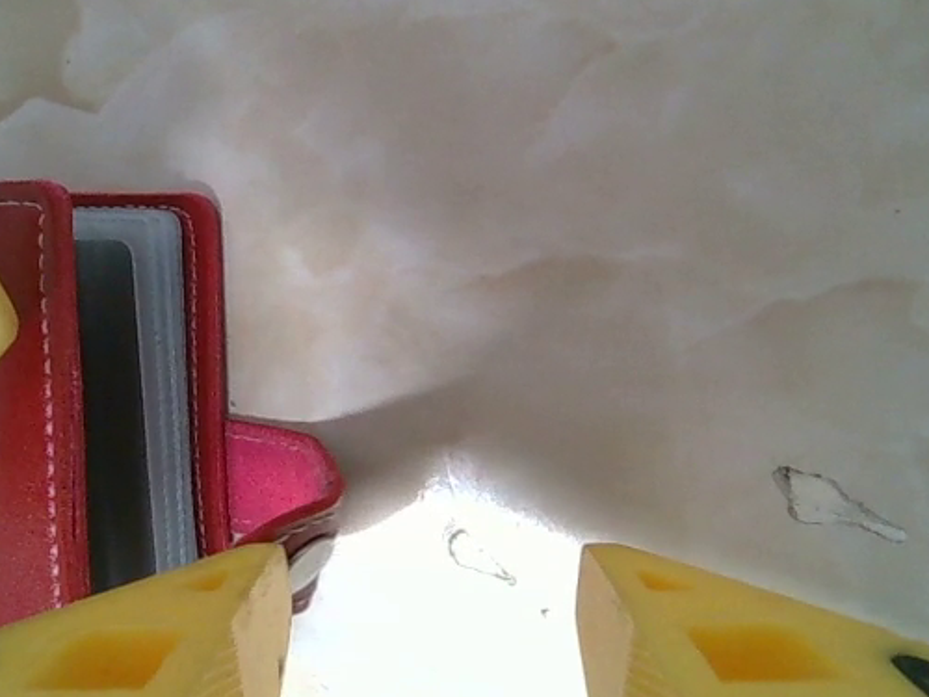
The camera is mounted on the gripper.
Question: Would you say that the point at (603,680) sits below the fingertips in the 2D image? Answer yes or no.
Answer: Yes.

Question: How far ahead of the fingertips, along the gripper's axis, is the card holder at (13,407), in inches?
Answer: 0.7 inches.

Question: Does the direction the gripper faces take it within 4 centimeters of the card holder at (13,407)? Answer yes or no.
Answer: No.

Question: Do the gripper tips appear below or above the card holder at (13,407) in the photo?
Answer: Below.

